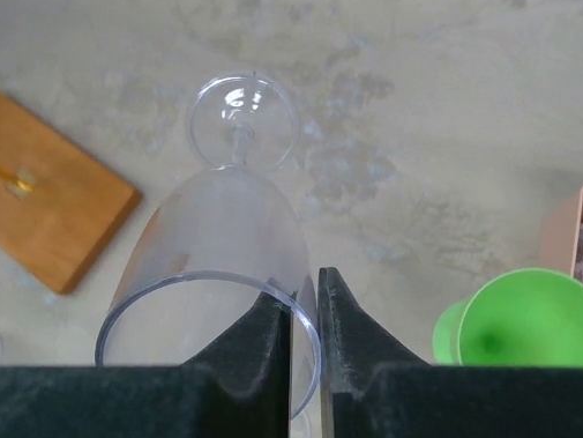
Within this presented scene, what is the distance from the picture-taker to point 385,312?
0.435 m

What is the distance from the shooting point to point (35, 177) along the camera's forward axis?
502 millimetres

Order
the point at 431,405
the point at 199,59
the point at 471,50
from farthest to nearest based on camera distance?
1. the point at 199,59
2. the point at 471,50
3. the point at 431,405

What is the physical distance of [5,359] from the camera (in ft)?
1.583

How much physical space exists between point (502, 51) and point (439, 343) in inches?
11.22

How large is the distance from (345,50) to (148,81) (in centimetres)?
20.7

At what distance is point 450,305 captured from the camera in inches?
16.76

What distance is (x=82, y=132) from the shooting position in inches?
20.81

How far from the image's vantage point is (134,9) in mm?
556

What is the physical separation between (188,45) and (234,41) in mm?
50

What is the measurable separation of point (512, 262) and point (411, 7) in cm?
27.2

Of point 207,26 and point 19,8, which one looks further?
point 19,8

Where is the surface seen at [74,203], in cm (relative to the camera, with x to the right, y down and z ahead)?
(-20.7, -1.4, 48.7)

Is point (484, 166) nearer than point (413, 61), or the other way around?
point (484, 166)

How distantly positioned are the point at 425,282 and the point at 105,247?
11.98 inches

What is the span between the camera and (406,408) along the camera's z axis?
0.032 metres

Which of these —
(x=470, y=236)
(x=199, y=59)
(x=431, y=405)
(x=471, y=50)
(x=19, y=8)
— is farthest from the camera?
(x=19, y=8)

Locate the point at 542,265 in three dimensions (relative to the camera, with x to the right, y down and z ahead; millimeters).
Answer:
(209, 39, 409)

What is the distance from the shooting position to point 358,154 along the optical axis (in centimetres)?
47.4

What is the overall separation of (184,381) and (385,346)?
0.059m

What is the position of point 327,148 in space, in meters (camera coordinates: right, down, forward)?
(0.035, -0.067, 0.480)

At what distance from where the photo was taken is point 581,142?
44.3 cm
